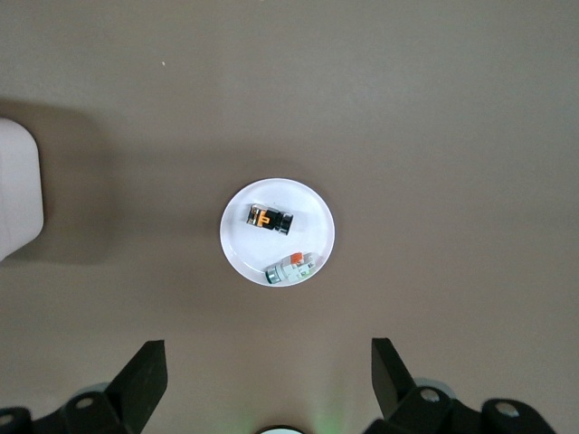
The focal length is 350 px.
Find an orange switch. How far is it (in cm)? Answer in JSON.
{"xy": [271, 220], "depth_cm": 53.5}
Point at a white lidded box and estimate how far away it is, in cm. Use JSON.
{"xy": [18, 190], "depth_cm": 48.2}
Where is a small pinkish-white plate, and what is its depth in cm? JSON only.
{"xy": [316, 238], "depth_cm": 57.4}
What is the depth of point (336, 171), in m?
0.550
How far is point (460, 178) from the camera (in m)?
0.554
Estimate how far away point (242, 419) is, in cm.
68.8
